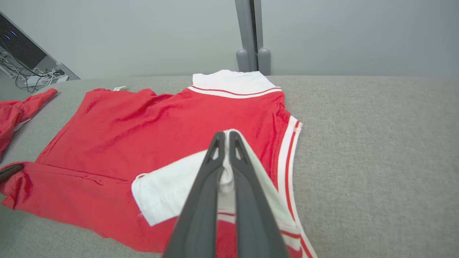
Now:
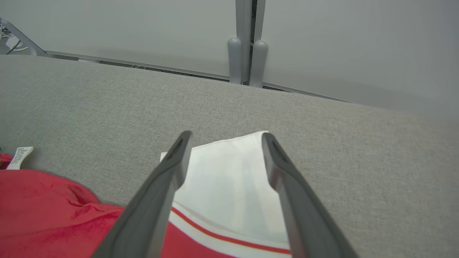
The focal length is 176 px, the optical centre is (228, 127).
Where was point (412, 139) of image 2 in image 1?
[393, 90]
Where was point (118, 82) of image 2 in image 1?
[153, 84]
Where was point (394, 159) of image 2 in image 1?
[376, 105]
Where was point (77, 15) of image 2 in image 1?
[116, 49]
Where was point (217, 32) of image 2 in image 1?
[226, 46]
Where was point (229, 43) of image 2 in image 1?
[237, 54]
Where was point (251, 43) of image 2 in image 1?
[256, 53]
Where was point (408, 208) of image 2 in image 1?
[392, 137]
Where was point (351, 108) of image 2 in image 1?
[338, 76]
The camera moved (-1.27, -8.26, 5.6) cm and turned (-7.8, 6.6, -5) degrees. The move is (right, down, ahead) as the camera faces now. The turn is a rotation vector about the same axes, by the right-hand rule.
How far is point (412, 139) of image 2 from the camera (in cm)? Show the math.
Same point in image 1: (393, 90)
Lens distortion: too large to triangulate
Depth by eye ~ 20.4 cm
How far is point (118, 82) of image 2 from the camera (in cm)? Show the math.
Same point in image 1: (153, 84)
Lens distortion: small
Without the rotation = (153, 84) rotated by (7.8, -6.6, 5) degrees = (129, 46)
Shift in y = 46 - 82 = -36 px
Pixels from centre = 46 - 127 = -81 px
Depth = (focal length * move down - pixels from centre * move ahead) / shift = (176 * (-8.26) - (-81) * 5.6) / (-36) = (-1453.76 - (-453.6)) / (-36) = -1000.16 / (-36) = 27.8 cm
